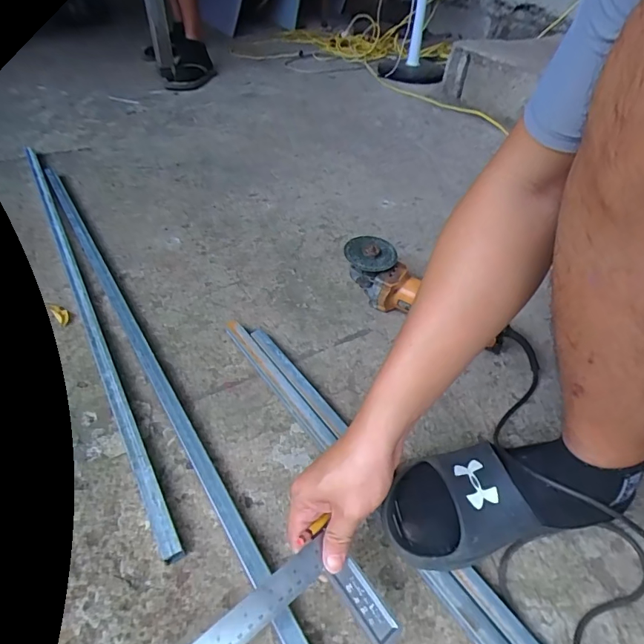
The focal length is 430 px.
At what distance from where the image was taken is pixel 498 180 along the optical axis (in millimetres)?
337

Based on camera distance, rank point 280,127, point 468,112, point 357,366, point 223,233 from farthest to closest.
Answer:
point 468,112, point 280,127, point 223,233, point 357,366

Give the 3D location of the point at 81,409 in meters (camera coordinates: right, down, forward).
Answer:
(-0.313, 0.114, 0.561)

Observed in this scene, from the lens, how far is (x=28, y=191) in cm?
90.0

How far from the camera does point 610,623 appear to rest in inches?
16.90

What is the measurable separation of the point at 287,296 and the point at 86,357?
1.048ft

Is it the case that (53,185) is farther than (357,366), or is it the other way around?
(53,185)

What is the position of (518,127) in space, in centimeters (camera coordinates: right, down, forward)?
(14.8, -14.6, 32.3)

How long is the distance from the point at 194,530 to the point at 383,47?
207.1 cm

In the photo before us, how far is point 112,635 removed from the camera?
1.302 ft

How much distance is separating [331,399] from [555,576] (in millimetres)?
318

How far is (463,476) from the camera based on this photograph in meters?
0.460

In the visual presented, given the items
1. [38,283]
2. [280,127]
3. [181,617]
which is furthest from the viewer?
[280,127]

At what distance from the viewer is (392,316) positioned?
0.720 m

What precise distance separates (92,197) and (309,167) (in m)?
0.496

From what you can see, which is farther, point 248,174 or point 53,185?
point 248,174

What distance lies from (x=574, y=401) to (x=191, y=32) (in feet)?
6.402

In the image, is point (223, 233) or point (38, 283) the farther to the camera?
point (223, 233)

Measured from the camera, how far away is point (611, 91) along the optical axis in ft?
0.641

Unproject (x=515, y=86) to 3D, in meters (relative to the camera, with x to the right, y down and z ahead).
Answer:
(0.586, -0.715, 1.308)

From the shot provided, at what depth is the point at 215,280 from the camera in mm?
757

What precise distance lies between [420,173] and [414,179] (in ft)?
0.127

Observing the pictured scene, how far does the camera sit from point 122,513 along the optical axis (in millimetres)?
473
